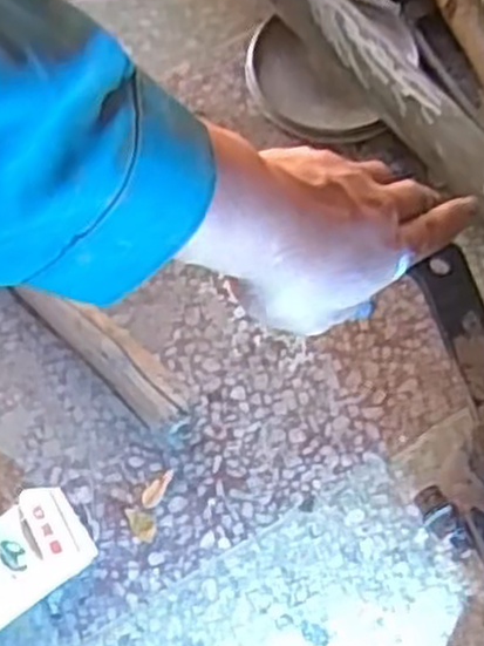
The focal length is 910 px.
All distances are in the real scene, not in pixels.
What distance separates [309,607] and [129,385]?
20.3 centimetres

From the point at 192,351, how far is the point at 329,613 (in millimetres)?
229

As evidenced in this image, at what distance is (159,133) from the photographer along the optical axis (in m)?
0.376

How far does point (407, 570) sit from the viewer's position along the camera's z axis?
24.63 inches

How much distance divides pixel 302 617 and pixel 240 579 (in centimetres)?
5.1

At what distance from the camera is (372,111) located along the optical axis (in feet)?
2.660

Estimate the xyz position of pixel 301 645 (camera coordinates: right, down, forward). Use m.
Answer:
(0.041, 0.221, 0.602)

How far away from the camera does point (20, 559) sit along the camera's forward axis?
62.1 centimetres

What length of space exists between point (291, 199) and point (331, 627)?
0.312m

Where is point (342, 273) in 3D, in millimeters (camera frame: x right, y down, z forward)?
(52, -24, 475)

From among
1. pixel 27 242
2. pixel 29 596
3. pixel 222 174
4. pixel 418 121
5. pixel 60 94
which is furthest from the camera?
pixel 418 121

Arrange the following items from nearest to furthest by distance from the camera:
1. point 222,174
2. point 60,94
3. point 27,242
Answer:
1. point 60,94
2. point 27,242
3. point 222,174

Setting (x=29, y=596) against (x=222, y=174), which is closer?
(x=222, y=174)

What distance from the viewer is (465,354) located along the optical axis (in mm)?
523

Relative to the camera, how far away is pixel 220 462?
0.669m

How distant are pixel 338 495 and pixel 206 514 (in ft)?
0.317

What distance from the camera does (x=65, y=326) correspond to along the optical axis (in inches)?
26.76

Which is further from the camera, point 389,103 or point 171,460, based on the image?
point 389,103

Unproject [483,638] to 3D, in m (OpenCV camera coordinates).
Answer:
(0.167, 0.217, 0.602)

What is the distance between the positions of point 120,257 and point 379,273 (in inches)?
6.41

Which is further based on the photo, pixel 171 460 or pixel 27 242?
pixel 171 460

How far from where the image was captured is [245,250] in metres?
0.427

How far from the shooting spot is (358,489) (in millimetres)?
656
